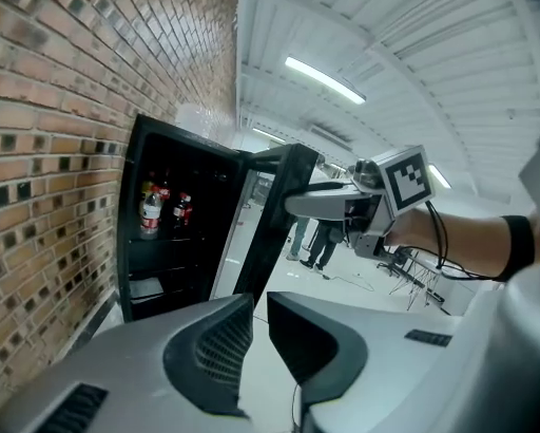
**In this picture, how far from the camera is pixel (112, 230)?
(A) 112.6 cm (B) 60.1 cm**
B

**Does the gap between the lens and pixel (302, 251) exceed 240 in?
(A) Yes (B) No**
B

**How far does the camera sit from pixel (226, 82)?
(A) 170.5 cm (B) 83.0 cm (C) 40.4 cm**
A

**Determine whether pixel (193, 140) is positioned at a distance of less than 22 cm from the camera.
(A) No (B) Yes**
A

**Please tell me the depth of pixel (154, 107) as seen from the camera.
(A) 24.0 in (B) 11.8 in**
A

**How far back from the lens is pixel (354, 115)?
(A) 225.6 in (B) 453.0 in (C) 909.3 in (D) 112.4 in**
D

